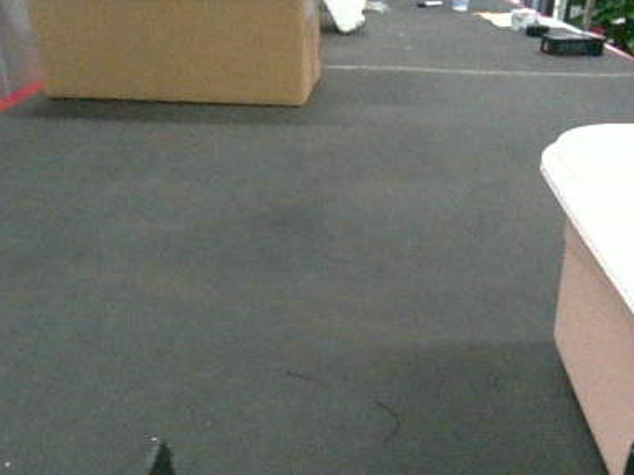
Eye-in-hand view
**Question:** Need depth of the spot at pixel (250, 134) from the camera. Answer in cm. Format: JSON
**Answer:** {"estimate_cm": 103.5}

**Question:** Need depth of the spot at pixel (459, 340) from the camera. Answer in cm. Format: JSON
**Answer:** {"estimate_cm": 51.5}

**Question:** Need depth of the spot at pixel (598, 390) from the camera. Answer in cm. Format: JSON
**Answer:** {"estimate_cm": 37.6}

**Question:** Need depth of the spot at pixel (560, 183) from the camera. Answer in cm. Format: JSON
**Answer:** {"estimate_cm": 39.0}

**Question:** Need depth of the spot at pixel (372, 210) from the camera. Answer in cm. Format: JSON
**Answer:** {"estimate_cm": 76.8}

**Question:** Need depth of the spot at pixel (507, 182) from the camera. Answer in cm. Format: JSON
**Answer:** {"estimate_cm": 85.3}

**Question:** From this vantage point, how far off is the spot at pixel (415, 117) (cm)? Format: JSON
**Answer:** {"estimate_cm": 113.7}

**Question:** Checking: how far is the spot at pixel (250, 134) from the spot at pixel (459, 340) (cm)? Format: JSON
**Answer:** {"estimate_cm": 60.9}

